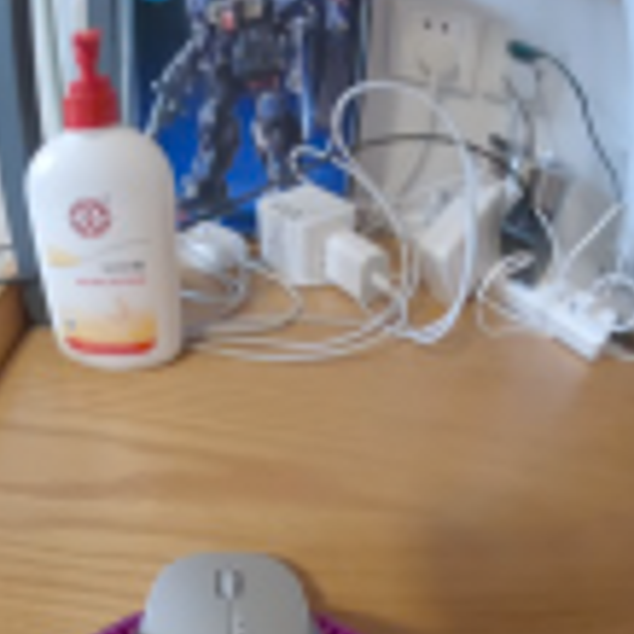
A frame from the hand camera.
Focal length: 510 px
### depth of the spot at x=282, y=468
Report lengths in inches. Digits only.
10.0

### i need the depth for the spot at x=572, y=503
Report lengths in inches. Digits only.
10.2

### Compute the norm of the vector from the spot at x=66, y=503 to the spot at x=444, y=305. Report lengths in inches. Digits only.
12.5

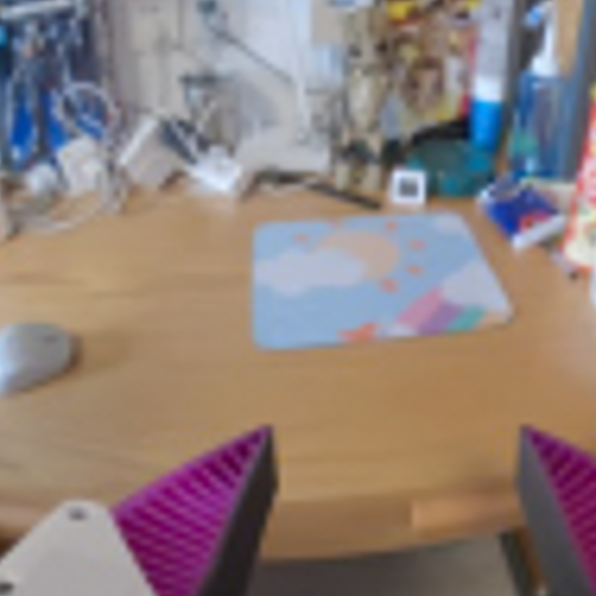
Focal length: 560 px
### depth of the spot at x=339, y=504
Report lengths in inches. Digits only.
16.1

### i need the depth for the spot at x=320, y=41
Report lengths in inches. Digits only.
28.6

### Compute the norm of the vector from the spot at x=377, y=567 to the spot at x=320, y=41. Report lengths in inches. Digits only.
38.5

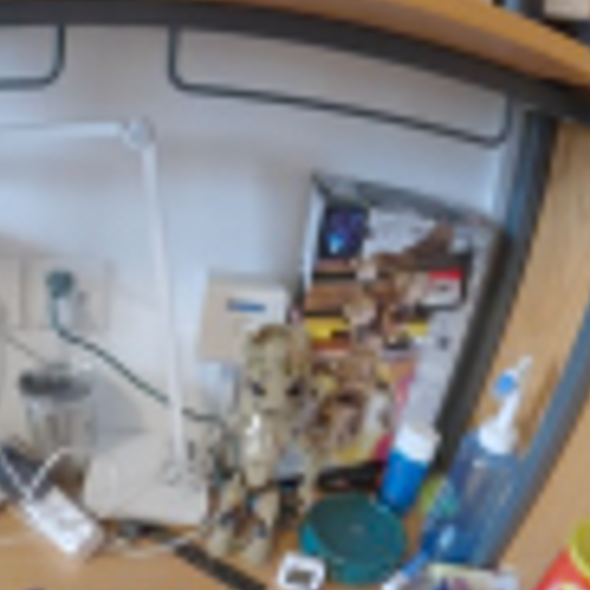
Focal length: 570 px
### depth of the spot at x=94, y=314
Report lengths in inches. Digits only.
23.8

### i need the depth for the spot at x=55, y=379
Report lengths in inches. Digits only.
22.6

### Compute the norm of the vector from the spot at x=301, y=560 to the spot at x=74, y=567. Report lengths in inches. Digits only.
9.2

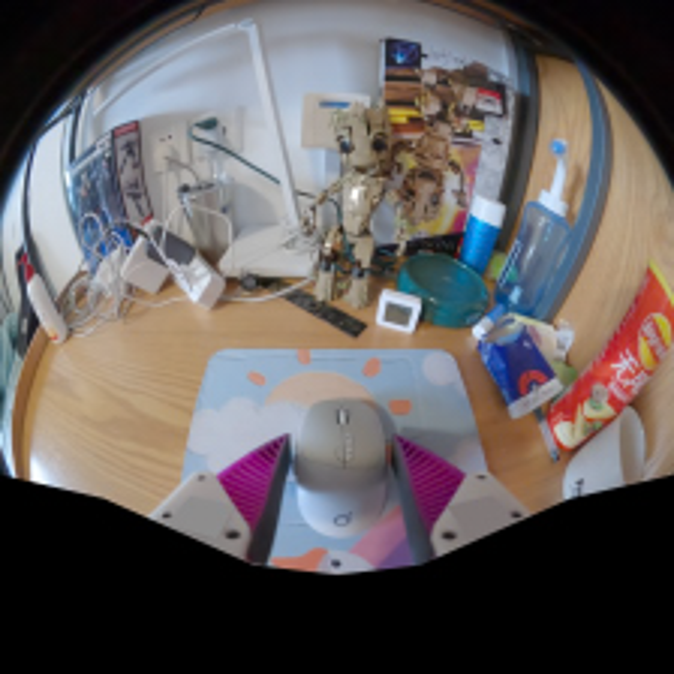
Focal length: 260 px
### depth of the spot at x=525, y=395
Report lengths in inches. Digits only.
8.1

### i need the depth for the spot at x=272, y=242
Report lengths in inches. Digits only.
14.8

### Compute the norm of the vector from the spot at x=272, y=242 to the spot at x=323, y=503. Report lengths in inches. Digits only.
14.0

